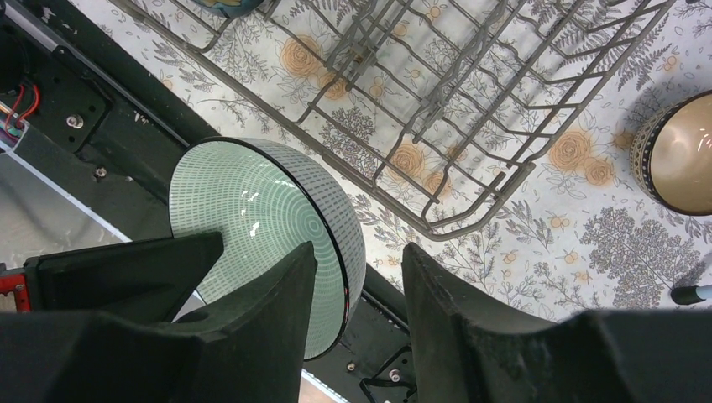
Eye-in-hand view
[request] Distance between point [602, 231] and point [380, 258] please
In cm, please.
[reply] 24.6 centimetres
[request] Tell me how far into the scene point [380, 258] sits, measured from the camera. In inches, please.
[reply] 16.0 inches
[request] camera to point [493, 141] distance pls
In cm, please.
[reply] 37.3 centimetres
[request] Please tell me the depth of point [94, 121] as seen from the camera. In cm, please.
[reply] 36.3 centimetres
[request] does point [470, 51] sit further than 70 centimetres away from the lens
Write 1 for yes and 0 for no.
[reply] 0
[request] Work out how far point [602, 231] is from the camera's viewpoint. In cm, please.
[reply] 39.7 centimetres
